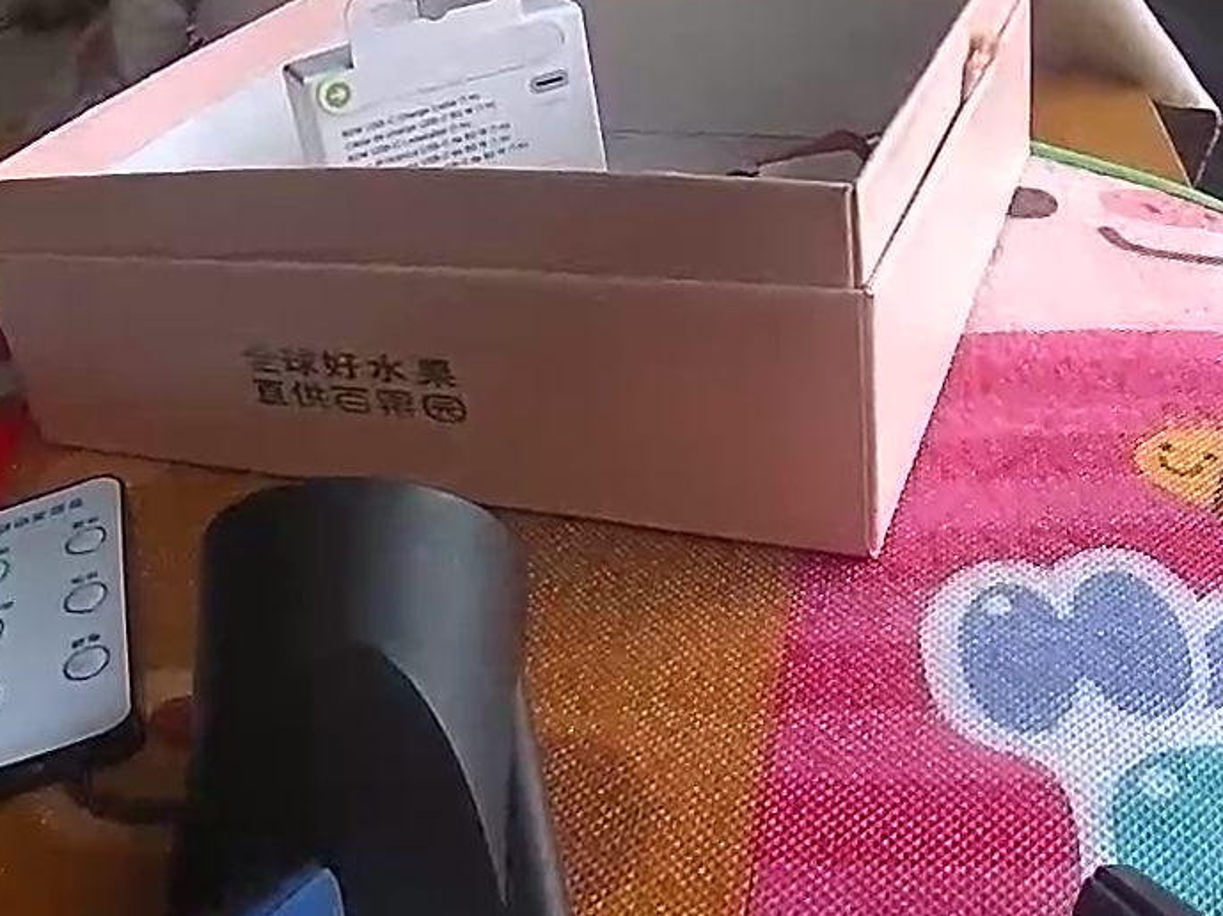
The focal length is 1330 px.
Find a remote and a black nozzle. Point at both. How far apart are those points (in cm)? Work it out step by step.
Remote: at (41, 636), depth ≈ 21.8 cm
Black nozzle: at (375, 739), depth ≈ 15.6 cm
Gap in the image plane ≈ 8.0 cm
Depth gap = 21.8 - 15.6 = 6.2 cm
Straight-line distance = sqrt(gap in the image plane^2 + depth gap^2) = sqrt(8.0^2 + 6.2^2) = 10.1 cm
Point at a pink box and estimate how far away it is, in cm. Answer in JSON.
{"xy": [508, 338], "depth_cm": 22.0}
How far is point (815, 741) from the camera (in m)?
0.193
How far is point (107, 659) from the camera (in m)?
0.211
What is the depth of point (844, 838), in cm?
17.8
